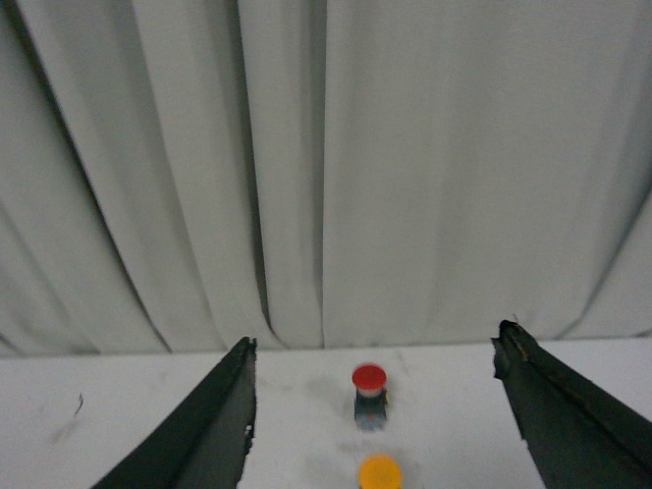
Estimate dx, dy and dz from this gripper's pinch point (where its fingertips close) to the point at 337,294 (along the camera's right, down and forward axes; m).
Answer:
(0.006, 0.033, 0.396)

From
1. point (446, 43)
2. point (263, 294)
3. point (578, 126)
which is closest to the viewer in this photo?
point (446, 43)

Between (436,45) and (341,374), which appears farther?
(341,374)

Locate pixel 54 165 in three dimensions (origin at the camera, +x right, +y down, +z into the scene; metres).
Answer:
(-0.270, -0.084, 0.400)

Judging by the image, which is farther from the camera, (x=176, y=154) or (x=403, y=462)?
(x=403, y=462)

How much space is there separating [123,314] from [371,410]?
1.103 feet

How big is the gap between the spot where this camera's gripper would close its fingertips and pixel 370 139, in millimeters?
304

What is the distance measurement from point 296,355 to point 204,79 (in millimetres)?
381

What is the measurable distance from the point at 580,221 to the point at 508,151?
0.126 meters

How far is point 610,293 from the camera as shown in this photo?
483 millimetres

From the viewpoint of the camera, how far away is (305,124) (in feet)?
1.202

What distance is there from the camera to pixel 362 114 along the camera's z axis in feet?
1.188

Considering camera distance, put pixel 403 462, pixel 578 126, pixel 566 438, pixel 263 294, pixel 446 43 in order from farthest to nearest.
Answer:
pixel 263 294 → pixel 403 462 → pixel 578 126 → pixel 446 43 → pixel 566 438

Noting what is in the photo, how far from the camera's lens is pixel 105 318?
532 mm

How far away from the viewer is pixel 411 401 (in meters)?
0.496

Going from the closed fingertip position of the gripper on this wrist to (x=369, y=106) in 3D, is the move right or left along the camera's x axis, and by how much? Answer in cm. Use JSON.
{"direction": "right", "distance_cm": 3.0}

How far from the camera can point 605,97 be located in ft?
1.157

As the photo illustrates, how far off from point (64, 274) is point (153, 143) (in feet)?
0.720

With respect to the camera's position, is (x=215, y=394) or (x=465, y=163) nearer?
(x=215, y=394)

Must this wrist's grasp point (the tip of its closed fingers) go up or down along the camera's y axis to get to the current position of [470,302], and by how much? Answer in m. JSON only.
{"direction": "down", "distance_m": 0.043}

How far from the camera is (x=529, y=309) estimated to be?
51.2 centimetres

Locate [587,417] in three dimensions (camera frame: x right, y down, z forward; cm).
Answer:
(4.4, 2.9, 6.8)

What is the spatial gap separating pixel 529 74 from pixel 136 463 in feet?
1.282

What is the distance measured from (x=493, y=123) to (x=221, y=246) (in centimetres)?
29.8

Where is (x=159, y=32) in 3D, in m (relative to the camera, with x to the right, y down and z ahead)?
(-0.132, -0.172, 0.319)

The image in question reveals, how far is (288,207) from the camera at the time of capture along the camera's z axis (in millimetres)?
415

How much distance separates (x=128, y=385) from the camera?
0.550m
